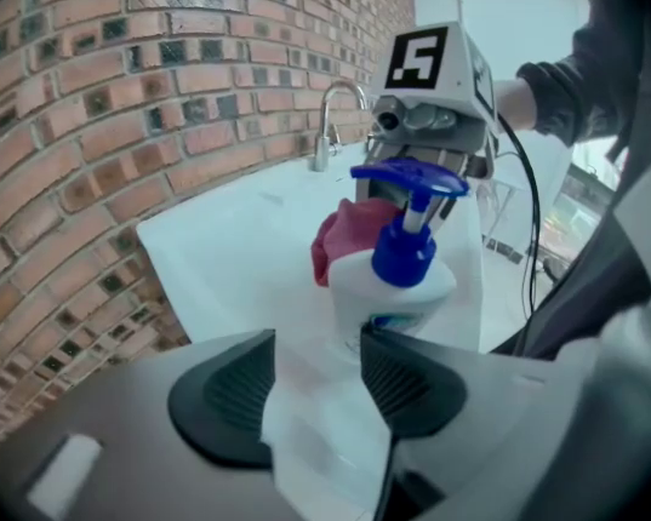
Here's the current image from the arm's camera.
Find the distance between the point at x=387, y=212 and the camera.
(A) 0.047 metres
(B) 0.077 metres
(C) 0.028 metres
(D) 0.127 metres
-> D
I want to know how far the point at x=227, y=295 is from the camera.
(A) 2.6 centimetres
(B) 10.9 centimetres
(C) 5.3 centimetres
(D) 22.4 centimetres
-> D
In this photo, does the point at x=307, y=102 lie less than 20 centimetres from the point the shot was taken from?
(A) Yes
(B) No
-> B
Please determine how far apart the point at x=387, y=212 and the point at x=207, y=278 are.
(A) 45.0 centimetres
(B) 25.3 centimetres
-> B
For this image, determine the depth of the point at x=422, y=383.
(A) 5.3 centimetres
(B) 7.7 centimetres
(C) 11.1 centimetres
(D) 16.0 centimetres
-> A
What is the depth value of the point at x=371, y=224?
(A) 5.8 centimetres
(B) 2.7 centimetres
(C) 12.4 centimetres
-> C
